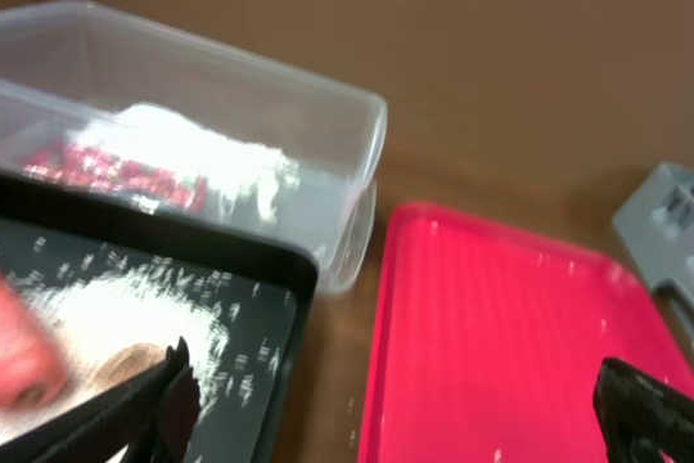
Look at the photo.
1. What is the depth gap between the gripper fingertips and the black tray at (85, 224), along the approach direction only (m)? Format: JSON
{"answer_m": 0.203}
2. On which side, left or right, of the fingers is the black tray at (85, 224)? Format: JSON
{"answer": "left"}
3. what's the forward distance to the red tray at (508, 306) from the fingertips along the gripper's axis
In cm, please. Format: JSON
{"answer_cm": 25.3}
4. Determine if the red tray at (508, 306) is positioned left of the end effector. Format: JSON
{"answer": false}
